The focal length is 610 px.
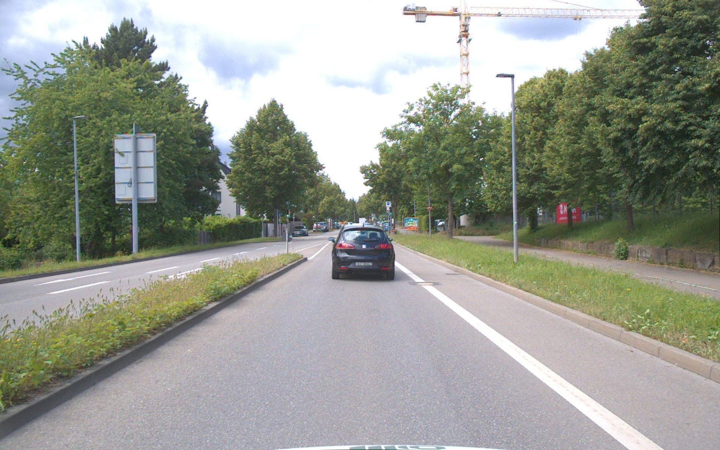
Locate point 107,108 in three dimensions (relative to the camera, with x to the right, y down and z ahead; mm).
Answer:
(-14811, -6183, 34722)

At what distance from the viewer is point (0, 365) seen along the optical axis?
16.1ft

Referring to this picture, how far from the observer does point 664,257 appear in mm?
24430

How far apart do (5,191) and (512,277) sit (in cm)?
5535

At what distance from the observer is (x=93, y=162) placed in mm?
33503

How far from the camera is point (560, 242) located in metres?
37.3

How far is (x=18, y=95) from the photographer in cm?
3335

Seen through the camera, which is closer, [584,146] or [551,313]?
[551,313]

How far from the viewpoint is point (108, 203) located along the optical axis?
1428 inches

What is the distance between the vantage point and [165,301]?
8.97m

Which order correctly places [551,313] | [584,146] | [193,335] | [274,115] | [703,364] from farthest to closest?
[274,115] > [584,146] > [551,313] > [193,335] > [703,364]

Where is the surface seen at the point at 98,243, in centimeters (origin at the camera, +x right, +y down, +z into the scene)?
(-1658, 130, 3757)

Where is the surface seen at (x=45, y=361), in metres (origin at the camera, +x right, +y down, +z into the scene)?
(-2.87, 1.20, 5.43)

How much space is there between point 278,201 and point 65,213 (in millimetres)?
28047

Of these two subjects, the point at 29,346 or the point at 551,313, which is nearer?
the point at 29,346

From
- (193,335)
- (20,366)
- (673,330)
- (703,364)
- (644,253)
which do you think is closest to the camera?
(20,366)

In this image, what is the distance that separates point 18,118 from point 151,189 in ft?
34.4

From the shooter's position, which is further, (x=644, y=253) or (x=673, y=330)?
(x=644, y=253)

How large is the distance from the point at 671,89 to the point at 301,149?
137ft

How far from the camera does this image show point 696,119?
19679 millimetres

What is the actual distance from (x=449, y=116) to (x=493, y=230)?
72.2 ft

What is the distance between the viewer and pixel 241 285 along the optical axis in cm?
1209

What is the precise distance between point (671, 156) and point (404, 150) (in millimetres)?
24574
